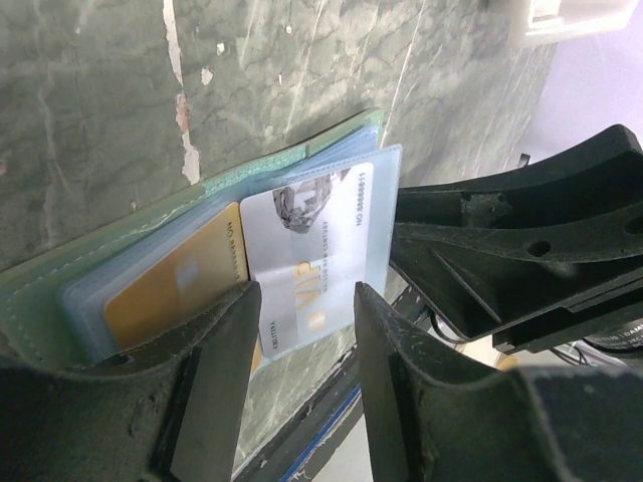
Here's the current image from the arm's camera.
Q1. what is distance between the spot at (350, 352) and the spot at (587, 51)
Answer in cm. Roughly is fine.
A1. 57

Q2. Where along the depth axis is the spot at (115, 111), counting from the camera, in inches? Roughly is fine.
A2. 4

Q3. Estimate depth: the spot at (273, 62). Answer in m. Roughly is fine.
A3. 0.13

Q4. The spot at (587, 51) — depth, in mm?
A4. 557

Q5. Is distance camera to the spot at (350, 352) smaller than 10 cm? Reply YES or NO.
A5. NO

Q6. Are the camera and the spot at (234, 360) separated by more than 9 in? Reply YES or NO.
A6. NO

